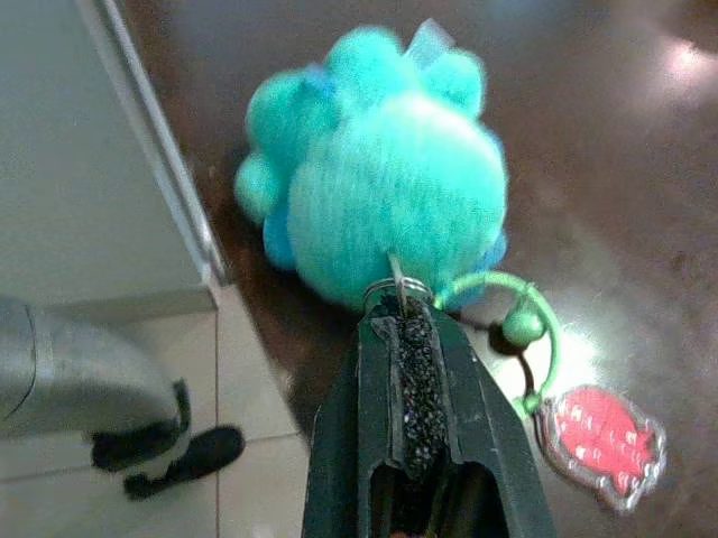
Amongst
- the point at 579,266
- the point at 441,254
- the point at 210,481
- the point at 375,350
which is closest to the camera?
the point at 375,350

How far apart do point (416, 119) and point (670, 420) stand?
4.84 inches

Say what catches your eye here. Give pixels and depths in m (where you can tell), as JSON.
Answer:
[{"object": "small metal ring", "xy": [398, 287]}, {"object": "fluffy teal toy", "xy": [381, 168], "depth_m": 0.119}, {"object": "red tag", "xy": [601, 436], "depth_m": 0.140}]

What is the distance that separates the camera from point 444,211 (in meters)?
0.121

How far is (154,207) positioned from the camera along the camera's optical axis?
2.426 feet

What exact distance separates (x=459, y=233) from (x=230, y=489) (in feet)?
3.033

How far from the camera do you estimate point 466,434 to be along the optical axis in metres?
0.069

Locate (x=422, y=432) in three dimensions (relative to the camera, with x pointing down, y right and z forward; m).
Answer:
(0.026, 0.010, 0.069)

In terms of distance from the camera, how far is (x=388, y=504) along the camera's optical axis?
65 millimetres

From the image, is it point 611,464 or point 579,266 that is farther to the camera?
point 579,266

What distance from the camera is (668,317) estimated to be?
16.3cm

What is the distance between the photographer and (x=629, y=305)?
16.5cm

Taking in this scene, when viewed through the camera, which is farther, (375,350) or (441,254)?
(441,254)

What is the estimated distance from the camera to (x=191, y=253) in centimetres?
87.4

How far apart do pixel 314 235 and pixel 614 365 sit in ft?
0.357

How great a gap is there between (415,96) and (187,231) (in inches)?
30.70

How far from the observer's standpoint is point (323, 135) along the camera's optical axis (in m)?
0.132

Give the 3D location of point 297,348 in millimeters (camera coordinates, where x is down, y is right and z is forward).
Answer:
(27, -20, 145)
